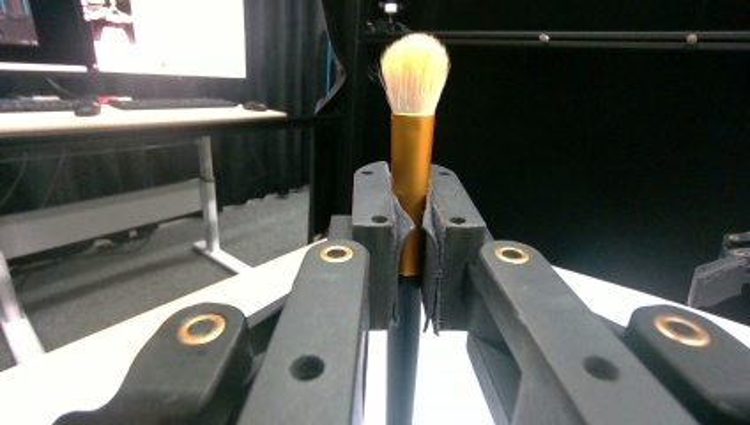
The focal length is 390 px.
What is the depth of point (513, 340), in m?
0.062
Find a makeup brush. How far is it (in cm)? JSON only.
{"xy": [414, 64], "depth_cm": 9.1}
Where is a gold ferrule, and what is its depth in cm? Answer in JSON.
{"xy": [413, 128], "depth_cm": 9.6}
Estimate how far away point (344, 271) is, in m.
0.072
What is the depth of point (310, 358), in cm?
5.4
